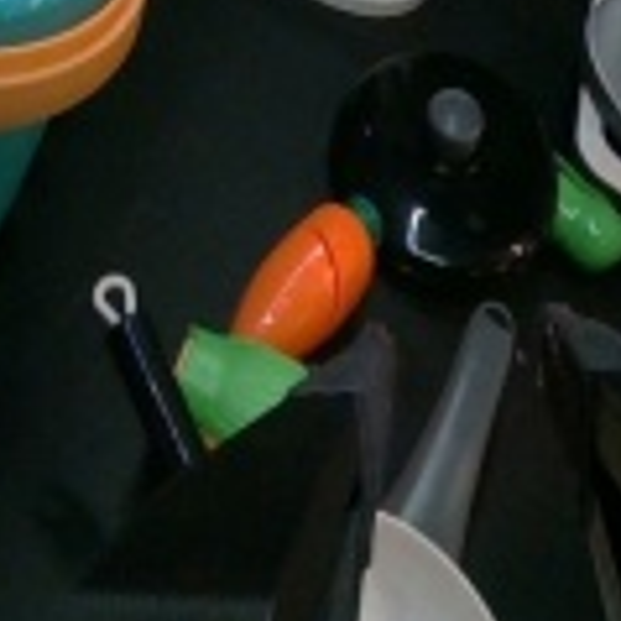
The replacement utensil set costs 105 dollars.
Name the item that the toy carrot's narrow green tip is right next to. The round black lid
Range to the carrot at (305, 279)? 32.3 cm.
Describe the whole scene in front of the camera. Several kitchen-style items and toys lie on a dark surface, including an orange toy carrot, a shiny black lid with a grey knob and a utensil with a grey handle. A teal container with an orange rim is at the top left, and a glossy green object is partly visible on the right. Dark shapes fill much of the lower part of the view.
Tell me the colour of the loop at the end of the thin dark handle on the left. The loop is white or off-white.
depth from camera for pixel (159, 153) 37.1 cm.
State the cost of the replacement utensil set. 105 dollars
Depth to the black lid at (440, 122), please. 38.2 cm.
